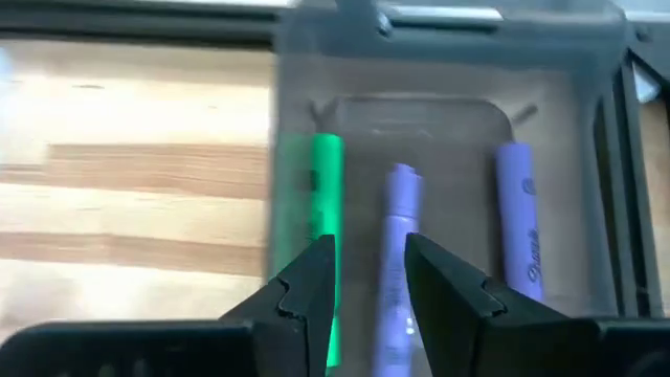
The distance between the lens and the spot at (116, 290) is 7 inches.
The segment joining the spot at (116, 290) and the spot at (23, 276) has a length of 2 inches.
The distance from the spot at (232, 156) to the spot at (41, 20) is 6 inches.
